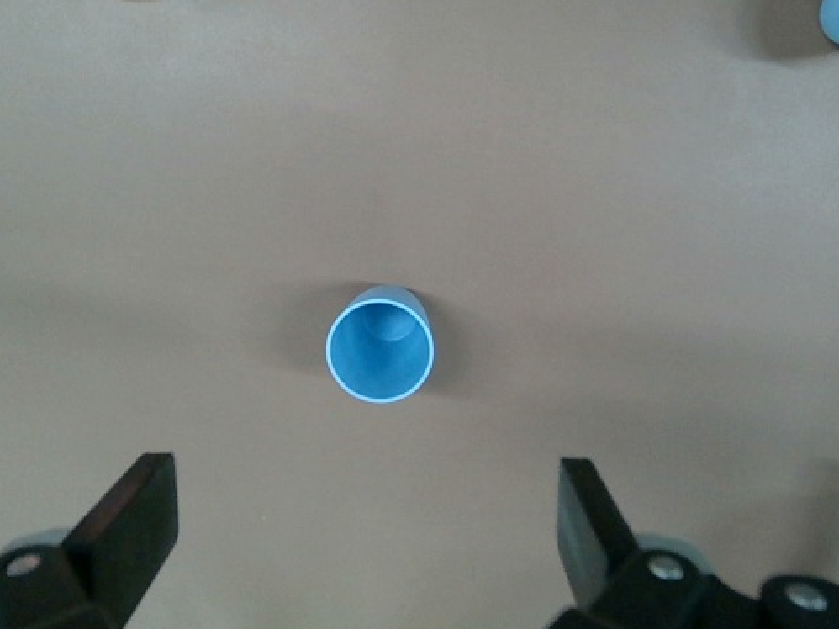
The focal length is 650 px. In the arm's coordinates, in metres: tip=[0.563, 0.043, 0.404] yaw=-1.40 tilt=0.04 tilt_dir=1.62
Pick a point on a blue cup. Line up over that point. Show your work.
Blue cup: at (380, 343)
Where the gripper would land: (418, 252)
Offset right in the picture ≈ -0.034 m
Offset up in the picture ≈ -0.079 m
Picture right, in the arm's axes = (cos(yaw), sin(yaw)) = (cos(-1.40), sin(-1.40)) = (0.170, -0.985)
Picture up, in the arm's axes = (-sin(yaw), cos(yaw)) = (0.985, 0.170)
Move = offset right × picture right + offset up × picture up = -0.034 × (0.170, -0.985) + (-0.079) × (0.985, 0.170) = (-0.084, 0.020) m
Target = tip + move = (0.563, 0.043) + (-0.084, 0.020) = (0.479, 0.063) m
Distance to move = √((-0.084)² + 0.020²) = 0.086 m
Lined up before moving (within 0.02 m)? 0.086 ≥ 0.02, so no
